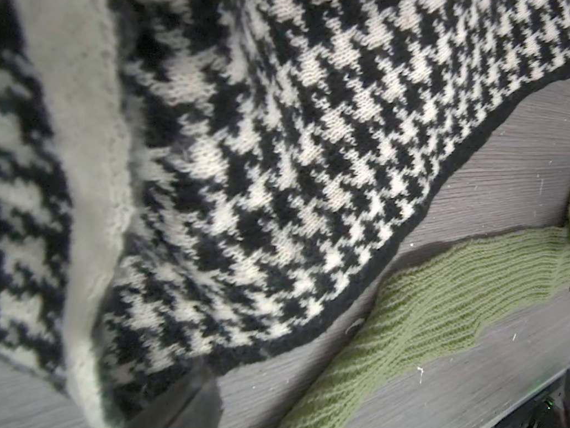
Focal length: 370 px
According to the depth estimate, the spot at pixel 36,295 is 132 millimetres from the camera.
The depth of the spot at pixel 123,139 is 93 millimetres.
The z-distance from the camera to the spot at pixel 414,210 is 217 millimetres.
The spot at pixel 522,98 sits 243 millimetres from the camera.
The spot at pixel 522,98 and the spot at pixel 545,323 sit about 308 millimetres from each other.
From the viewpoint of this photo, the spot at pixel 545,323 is 410 millimetres away.
